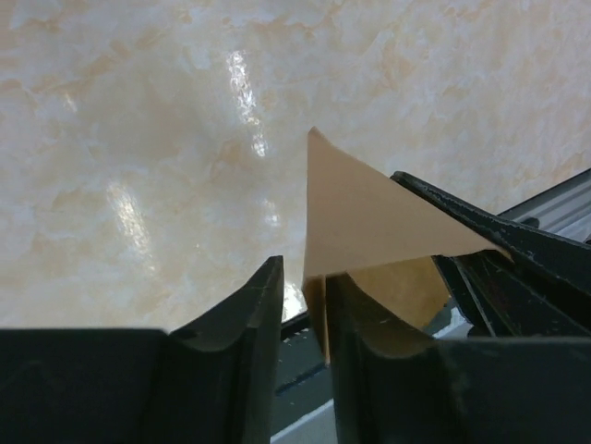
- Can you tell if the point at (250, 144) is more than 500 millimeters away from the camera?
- No.
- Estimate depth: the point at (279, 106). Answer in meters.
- Close to 0.284 meters.
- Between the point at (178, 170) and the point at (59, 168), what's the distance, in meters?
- approx 0.074 meters
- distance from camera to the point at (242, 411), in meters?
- Approximately 0.065 meters.
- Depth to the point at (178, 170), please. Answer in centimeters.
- The camera is 26.4 centimeters from the point at (178, 170).
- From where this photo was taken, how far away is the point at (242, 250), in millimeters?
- The depth is 311 millimeters.
